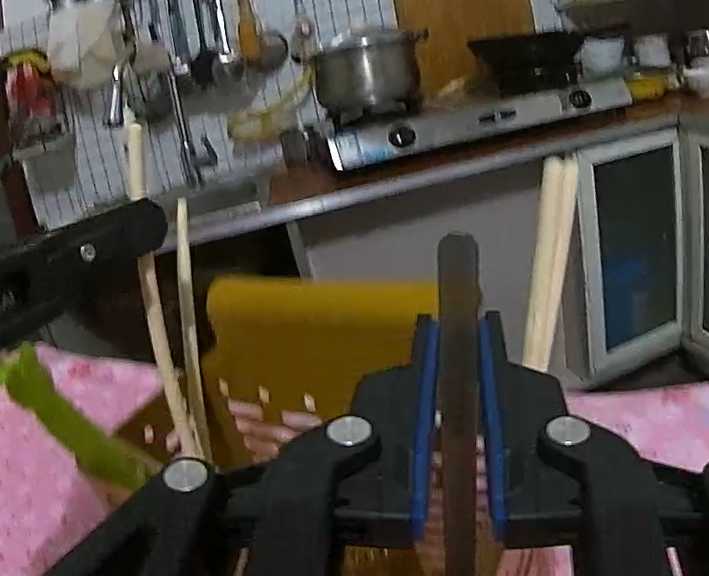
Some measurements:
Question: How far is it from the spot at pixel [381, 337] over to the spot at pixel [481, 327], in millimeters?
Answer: approximately 65 millimeters

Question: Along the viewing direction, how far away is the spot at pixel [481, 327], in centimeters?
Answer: approximately 11.5 centimeters

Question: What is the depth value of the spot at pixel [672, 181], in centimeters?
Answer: approximately 110.0 centimeters

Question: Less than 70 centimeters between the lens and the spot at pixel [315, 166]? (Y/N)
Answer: N

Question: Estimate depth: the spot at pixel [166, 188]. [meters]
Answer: approximately 1.434 meters

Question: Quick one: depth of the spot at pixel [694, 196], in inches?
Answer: approximately 42.2 inches

